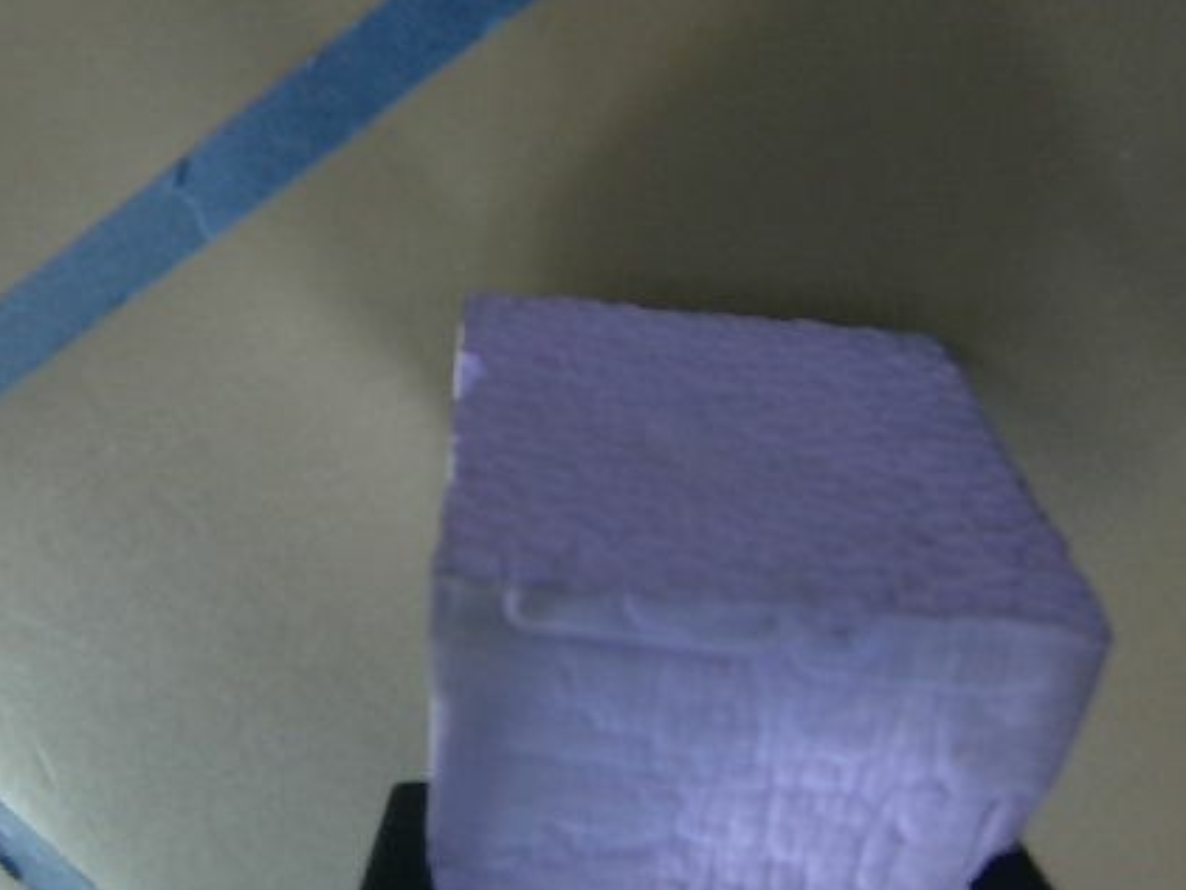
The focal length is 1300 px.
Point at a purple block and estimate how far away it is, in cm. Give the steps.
Position in the image: (767, 629)
Opposite edges: (434, 666), (1096, 675)
Apparent size = √((1096 − 434)² + (675 − 666)²) = 662 px
True size ≈ 5.8 cm
Distance from the camera = focal length × true size ÷ apparent size = 1300 × 5.8 ÷ 662 = 11.4 cm
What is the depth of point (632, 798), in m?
0.12
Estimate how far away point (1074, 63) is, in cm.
14.7
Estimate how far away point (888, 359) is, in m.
0.15
